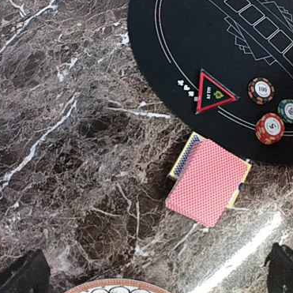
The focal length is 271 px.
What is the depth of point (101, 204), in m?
0.327
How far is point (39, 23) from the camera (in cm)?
40.5
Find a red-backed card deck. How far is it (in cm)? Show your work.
Pixel: (209, 181)
Opposite edges: (191, 217), (224, 150)
Apparent size = sqrt((224 - 191)^2 + (217 - 150)^2) = 75 px
True size: about 9.0 cm
Distance = focal length * true size / apparent size = 271 * 9.0 / 75 = 32.5 cm
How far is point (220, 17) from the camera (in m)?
0.431
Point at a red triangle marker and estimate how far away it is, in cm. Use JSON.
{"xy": [212, 91], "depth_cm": 38.1}
